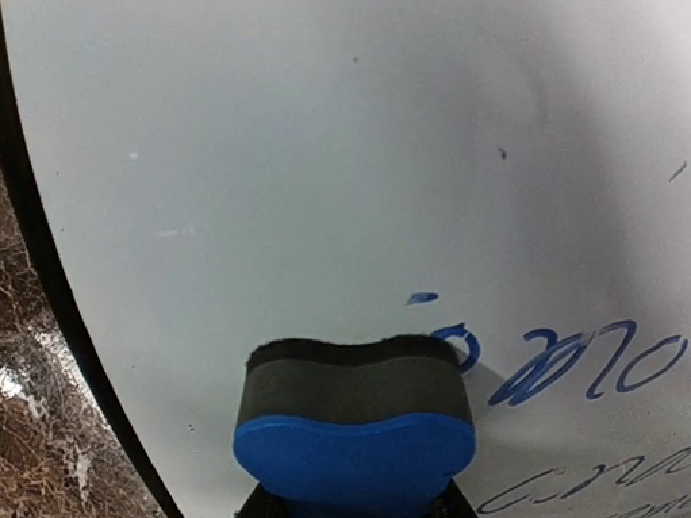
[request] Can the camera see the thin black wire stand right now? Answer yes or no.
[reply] No
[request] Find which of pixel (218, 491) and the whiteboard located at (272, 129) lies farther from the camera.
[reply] Pixel (218, 491)
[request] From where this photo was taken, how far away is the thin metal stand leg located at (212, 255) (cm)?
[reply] This photo doesn't show any thin metal stand leg.
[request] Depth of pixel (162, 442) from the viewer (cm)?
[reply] 9.7 centimetres
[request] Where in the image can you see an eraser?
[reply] (353, 425)
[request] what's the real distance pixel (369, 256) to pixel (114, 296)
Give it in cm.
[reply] 4.3 centimetres
